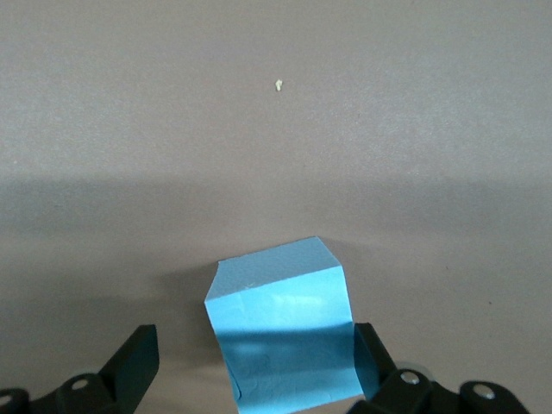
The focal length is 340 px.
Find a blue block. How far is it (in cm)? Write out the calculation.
Location: (277, 302)
Opposite edges: (219, 346), (350, 312)
Span in pixels = sqrt((350 - 219)^2 + (346 - 312)^2) = 135 px
Real span: about 5.7 cm
Depth = focal length * real span / span in pixels = 340 * 5.7 / 135 = 14.4 cm
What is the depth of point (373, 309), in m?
0.204
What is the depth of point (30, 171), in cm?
17.7
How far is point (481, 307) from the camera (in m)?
0.210
